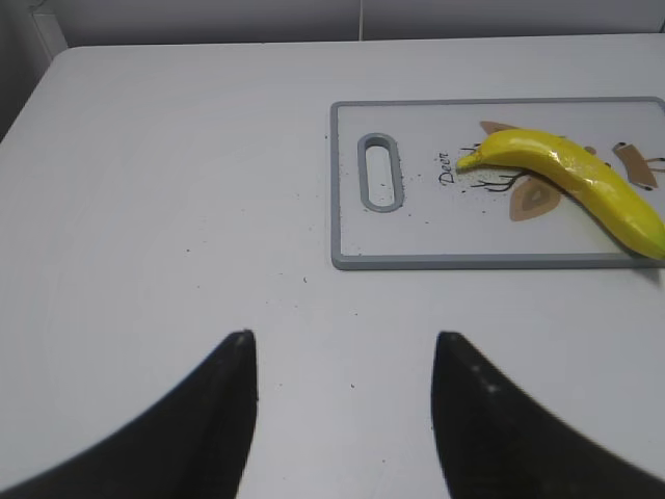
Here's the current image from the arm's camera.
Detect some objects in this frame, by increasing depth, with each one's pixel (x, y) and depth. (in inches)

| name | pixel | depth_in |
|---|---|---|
| yellow banana | [580, 173] | 17.6 |
| white cutting board | [444, 219] | 17.8 |

